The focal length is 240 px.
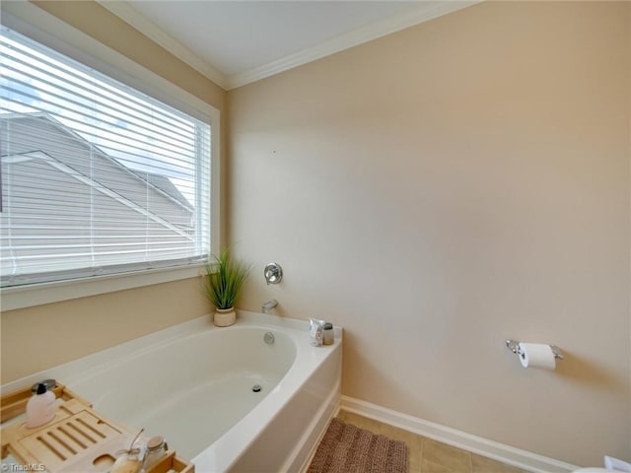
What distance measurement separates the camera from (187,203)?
1.80m

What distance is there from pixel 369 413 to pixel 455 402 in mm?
542

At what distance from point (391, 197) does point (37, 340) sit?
6.33 ft

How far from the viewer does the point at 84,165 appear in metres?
1.23

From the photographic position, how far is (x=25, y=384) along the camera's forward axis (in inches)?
41.5

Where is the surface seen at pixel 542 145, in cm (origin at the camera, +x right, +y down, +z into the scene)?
(113, -46, 120)

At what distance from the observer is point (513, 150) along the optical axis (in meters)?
1.25

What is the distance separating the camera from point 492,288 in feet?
4.26

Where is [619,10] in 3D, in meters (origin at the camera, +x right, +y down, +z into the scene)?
(1.36, -1.02, 1.08)

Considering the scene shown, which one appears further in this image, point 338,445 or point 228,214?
point 228,214

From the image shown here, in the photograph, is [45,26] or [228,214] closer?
[45,26]

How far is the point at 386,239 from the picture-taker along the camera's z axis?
60.1 inches

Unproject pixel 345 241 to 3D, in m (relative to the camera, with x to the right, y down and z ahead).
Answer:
(0.21, 0.04, 1.64)

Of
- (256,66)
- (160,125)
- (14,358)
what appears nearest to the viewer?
(14,358)

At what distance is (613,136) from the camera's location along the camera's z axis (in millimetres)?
1091

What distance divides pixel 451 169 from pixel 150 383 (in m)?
2.17

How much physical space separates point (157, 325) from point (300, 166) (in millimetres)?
1454

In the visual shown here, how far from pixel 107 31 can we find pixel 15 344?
63.5 inches

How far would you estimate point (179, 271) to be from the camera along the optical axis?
171 cm

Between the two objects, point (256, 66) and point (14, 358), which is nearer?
point (14, 358)

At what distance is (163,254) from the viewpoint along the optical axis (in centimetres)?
163

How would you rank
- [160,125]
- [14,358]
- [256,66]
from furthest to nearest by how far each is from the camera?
[256,66]
[160,125]
[14,358]

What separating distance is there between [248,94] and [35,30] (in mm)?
1178
